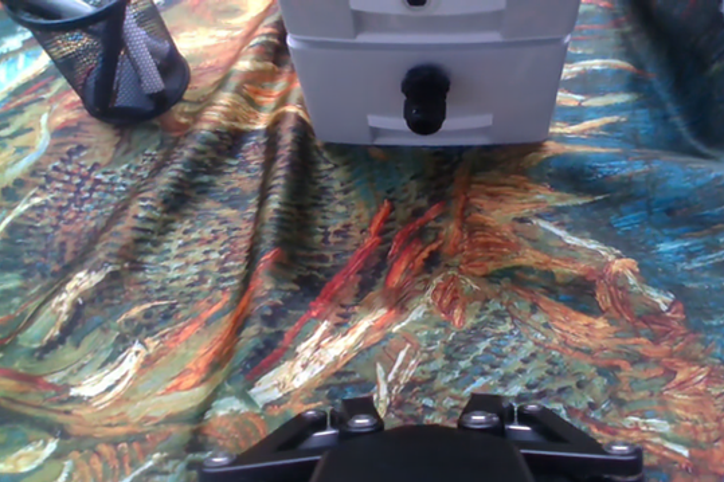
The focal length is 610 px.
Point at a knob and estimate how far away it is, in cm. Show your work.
Position in the image: (425, 85)
Endpoints: (425, 65), (425, 134)
Apparent size = 134 - 65 = 69 px
Physical size ≈ 4.2 cm
Depth = focal length * physical size / apparent size = 610 * 4.2 / 69 = 37.1 cm
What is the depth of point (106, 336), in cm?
36.1
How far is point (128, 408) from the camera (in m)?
0.339
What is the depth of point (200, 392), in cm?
34.2
